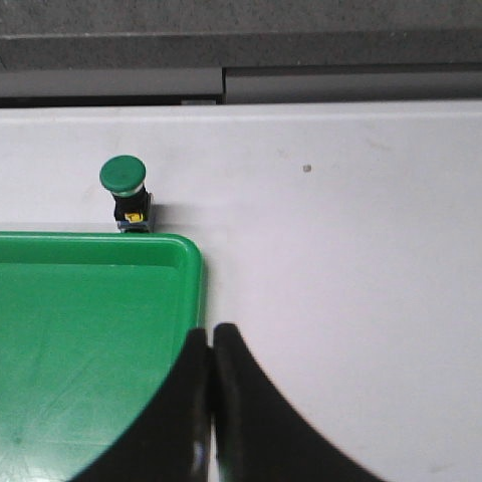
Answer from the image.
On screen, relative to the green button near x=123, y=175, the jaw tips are lower.
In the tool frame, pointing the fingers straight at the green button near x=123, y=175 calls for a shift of 7.4cm to the left and 2.9cm down.
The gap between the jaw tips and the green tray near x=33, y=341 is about 33.1cm.
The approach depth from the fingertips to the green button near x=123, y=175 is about 29.3cm.
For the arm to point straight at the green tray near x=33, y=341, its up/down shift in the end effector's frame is 15.8cm down.
